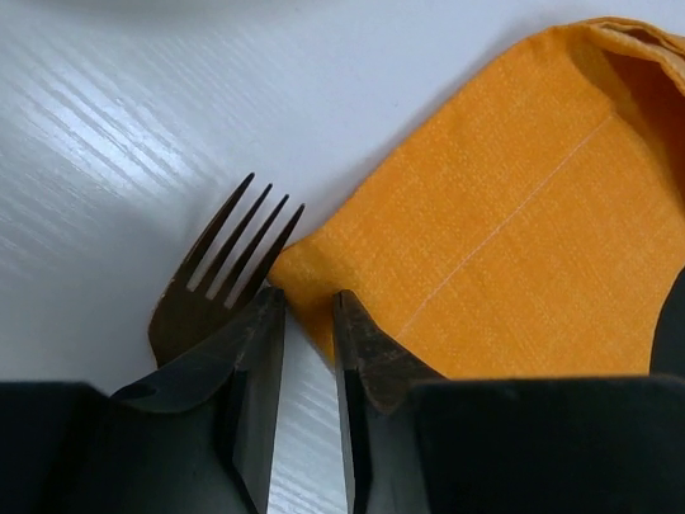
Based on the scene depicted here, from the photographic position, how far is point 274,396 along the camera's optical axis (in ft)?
0.480

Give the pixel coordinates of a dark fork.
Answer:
[183,311]

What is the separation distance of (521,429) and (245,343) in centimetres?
7.7

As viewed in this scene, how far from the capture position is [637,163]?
0.199m

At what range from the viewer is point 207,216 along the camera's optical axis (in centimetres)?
14.3

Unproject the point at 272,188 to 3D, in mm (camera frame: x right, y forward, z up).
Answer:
(-21, 149, 21)

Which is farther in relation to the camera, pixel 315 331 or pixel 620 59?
pixel 620 59

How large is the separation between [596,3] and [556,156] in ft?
0.211

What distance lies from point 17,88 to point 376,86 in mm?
103

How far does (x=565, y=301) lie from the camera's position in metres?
0.190

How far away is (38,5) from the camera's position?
0.409 ft

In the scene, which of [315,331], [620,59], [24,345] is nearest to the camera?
[24,345]

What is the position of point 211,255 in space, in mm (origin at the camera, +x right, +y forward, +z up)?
(-38, 144, 0)

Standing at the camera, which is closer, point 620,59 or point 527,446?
point 527,446

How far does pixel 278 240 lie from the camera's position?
15.0cm

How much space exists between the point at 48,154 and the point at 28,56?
2.6 centimetres

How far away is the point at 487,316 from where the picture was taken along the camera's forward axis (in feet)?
0.584

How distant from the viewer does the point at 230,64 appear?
5.63 inches
